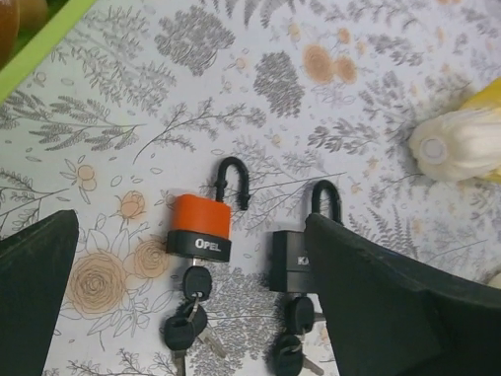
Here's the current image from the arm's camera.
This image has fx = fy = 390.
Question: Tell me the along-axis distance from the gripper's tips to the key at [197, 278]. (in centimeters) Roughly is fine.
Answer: 3

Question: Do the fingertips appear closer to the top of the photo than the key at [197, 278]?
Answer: yes

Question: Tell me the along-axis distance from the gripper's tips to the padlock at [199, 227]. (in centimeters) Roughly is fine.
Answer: 6

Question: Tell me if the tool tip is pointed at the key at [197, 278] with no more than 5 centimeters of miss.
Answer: no

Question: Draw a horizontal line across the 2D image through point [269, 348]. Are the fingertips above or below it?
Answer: above

